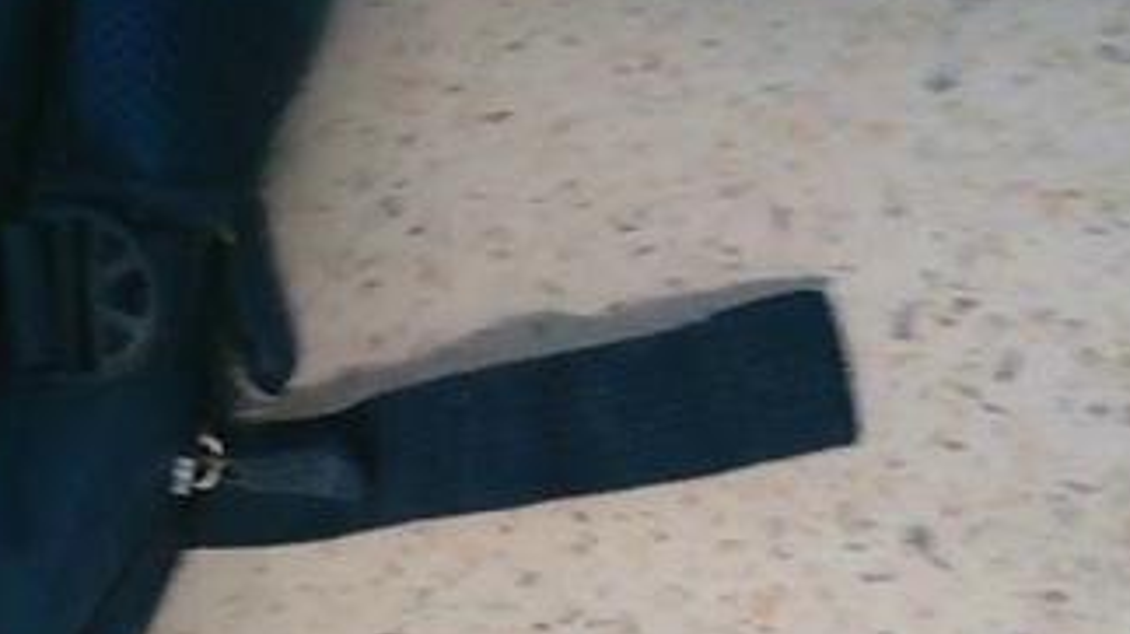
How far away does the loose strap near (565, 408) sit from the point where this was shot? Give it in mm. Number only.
235

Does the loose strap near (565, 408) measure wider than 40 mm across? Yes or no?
no

